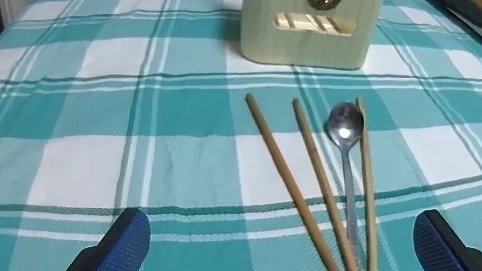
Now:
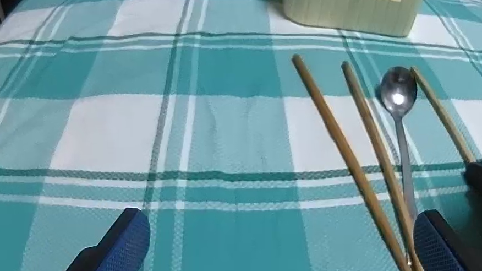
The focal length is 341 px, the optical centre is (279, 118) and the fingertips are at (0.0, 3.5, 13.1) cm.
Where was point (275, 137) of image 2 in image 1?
[226, 174]
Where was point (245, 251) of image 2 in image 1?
out of view
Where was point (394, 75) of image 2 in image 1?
[340, 110]
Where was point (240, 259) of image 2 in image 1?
out of view
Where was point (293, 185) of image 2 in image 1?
[241, 218]
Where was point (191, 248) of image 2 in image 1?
out of view
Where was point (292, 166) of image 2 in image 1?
[241, 200]
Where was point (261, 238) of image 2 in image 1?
[212, 265]
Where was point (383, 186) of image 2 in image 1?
[326, 216]
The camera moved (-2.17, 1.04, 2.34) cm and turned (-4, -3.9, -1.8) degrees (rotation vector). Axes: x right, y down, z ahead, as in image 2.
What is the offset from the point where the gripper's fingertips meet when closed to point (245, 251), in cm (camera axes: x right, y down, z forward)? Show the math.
Same point in image 1: out of view, so can't triangulate
Depth ≈ 18.1 cm
Right of the camera ≈ -1.9 cm
Down from the camera ≈ 7.5 cm
From the fingertips = (right, down, depth) − fingertips = (-1.9, 7.5, 18.1) − (0.0, 3.5, 13.1) = (-1.9, 4.0, 5.0) cm
Is that point where the fingertips would close? no
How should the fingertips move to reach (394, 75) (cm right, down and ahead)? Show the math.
Same point in image 1: (340, 110)
Lens distortion: too large to triangulate
Depth ≈ 28.3 cm
Right of the camera ≈ 10.0 cm
Down from the camera ≈ -3.7 cm
From the fingertips = (right, down, depth) − fingertips = (10.0, -3.7, 28.3) − (0.0, 3.5, 13.1) = (10.0, -7.2, 15.2) cm
Is that point where the fingertips would close? no
